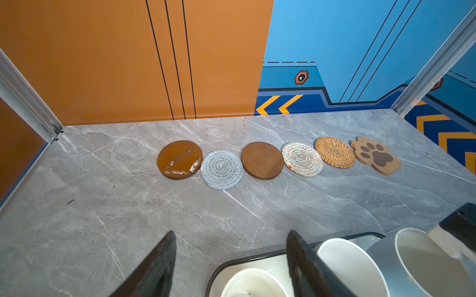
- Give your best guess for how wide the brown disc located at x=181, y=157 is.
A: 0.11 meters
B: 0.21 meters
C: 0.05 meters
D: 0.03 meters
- A
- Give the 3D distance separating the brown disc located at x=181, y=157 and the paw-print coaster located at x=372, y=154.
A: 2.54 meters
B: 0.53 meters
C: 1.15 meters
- B
